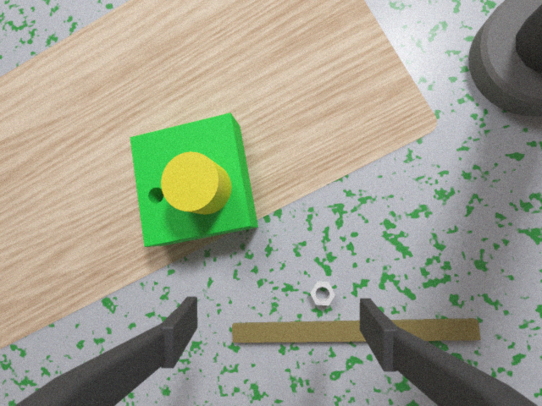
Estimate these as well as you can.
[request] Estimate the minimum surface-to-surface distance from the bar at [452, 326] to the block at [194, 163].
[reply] 7.1 cm.
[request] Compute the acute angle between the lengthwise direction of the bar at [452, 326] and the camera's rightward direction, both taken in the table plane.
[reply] 3 degrees.
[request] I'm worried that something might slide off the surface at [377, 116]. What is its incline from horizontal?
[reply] 0 degrees.
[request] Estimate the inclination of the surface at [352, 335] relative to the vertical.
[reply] 90 degrees.
